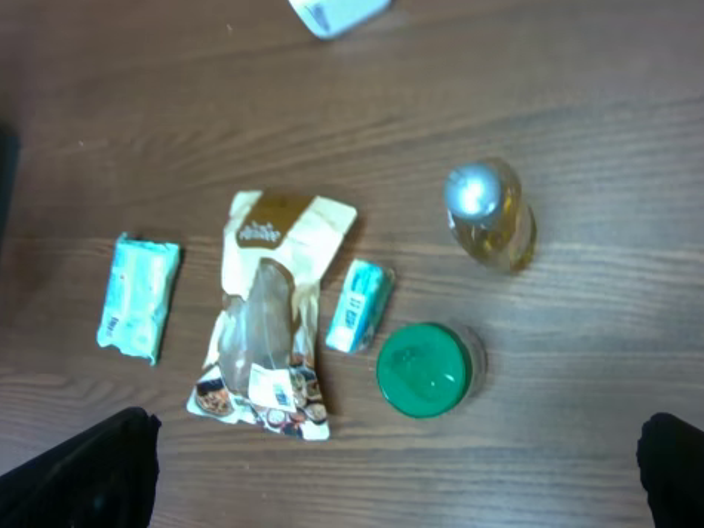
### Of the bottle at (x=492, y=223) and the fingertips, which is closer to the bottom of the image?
the fingertips

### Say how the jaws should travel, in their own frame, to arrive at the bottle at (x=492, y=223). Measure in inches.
1.8 right, then 1.0 down, then 7.3 forward

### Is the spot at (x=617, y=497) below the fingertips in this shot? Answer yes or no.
yes

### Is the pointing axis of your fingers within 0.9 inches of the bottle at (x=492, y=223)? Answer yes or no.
no

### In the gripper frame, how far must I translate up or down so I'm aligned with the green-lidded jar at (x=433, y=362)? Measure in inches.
5.2 down

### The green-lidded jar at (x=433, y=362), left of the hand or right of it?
right

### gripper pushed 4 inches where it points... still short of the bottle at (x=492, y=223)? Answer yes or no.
yes

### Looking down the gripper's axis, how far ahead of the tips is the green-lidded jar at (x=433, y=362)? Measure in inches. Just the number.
7.9

